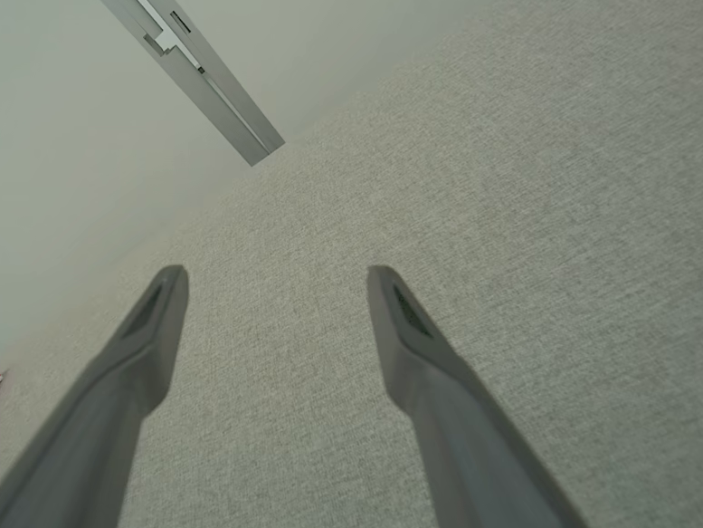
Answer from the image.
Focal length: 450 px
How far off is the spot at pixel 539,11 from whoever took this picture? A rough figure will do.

By my estimate, the spot at pixel 539,11 is 13 inches from the camera.

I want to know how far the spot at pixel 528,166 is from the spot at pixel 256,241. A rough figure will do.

The spot at pixel 256,241 lies at a distance from the spot at pixel 528,166 of about 7 inches.

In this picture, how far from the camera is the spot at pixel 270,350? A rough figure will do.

From the viewpoint of this photo, the spot at pixel 270,350 is 10 inches away.

